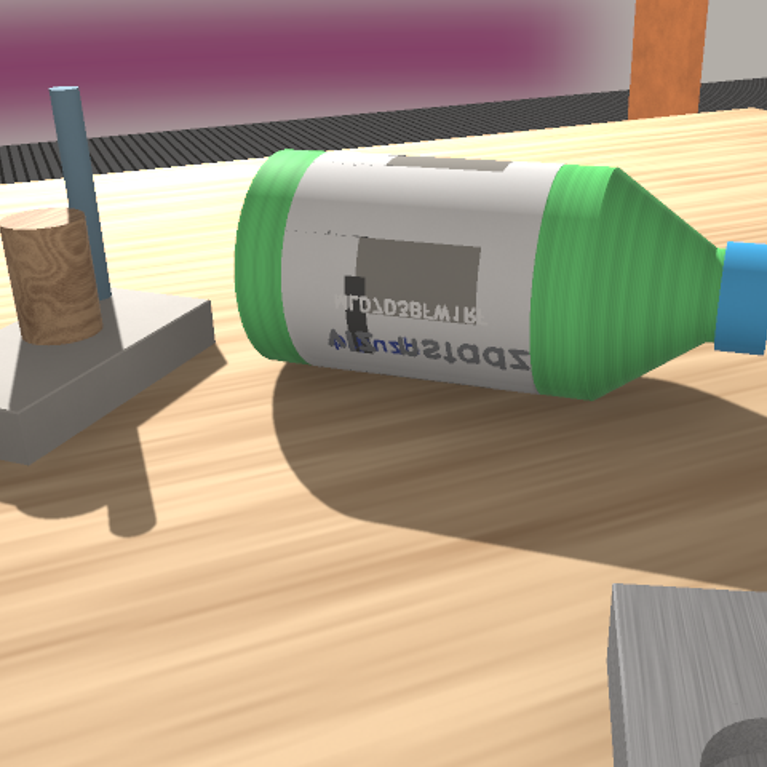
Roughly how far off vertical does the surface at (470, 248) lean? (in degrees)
31 degrees.
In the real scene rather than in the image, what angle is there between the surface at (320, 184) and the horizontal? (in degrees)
31 degrees.
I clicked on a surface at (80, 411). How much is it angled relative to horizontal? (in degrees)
90 degrees.
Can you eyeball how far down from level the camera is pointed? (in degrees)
25 degrees.
